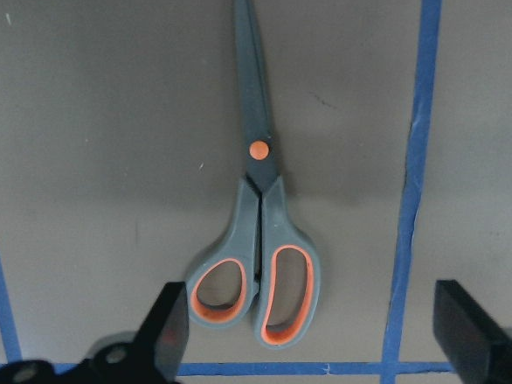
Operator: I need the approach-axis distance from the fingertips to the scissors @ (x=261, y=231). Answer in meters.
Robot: 0.065
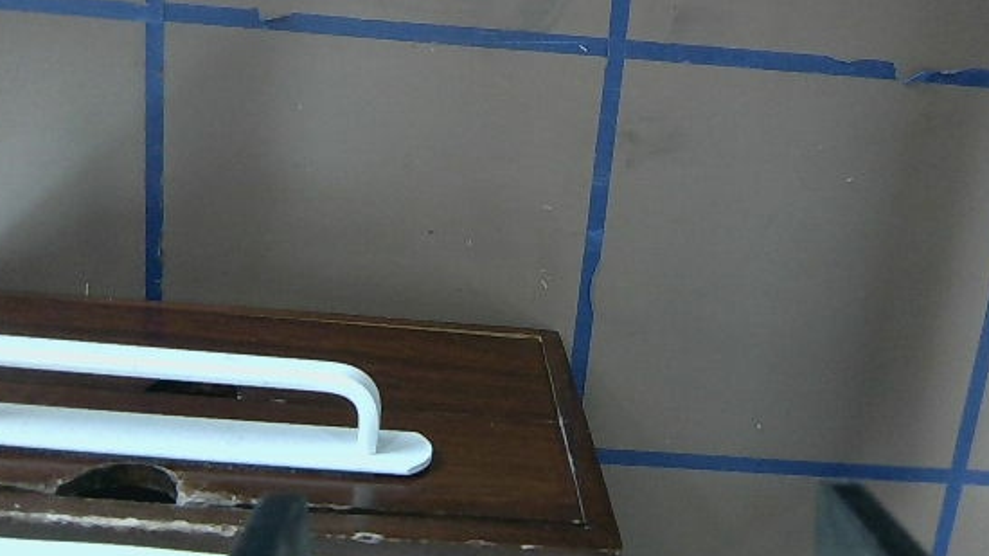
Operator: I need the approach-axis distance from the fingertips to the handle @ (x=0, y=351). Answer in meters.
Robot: 0.143
